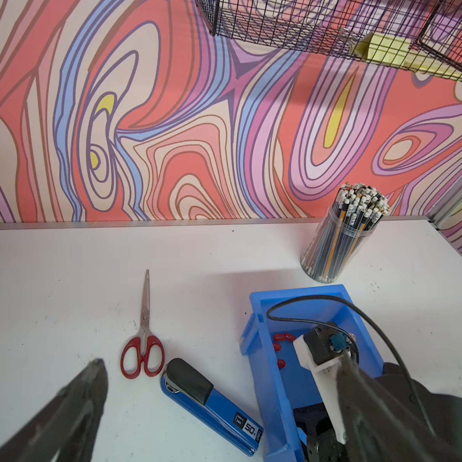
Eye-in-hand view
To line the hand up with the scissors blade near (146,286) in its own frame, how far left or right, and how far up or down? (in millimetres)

To line the gripper up with the scissors blade near (146,286) in its own frame, it should move 132 millimetres to the left and 216 millimetres down.

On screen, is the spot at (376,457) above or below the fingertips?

The spot at (376,457) appears below the fingertips in the camera image.

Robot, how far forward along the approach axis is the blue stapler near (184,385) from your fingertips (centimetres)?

Estimated 14.4 centimetres.

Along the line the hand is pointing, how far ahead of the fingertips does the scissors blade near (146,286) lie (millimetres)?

315 millimetres ahead.

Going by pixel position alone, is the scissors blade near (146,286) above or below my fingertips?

The scissors blade near (146,286) appears above the fingertips in the picture.

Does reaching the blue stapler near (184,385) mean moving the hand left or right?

For the blue stapler near (184,385), it's left.

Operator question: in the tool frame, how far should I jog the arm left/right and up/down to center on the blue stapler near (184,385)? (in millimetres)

The alignment correction needed for the blue stapler near (184,385) in gripper coordinates is 43 millimetres to the left and 226 millimetres down.

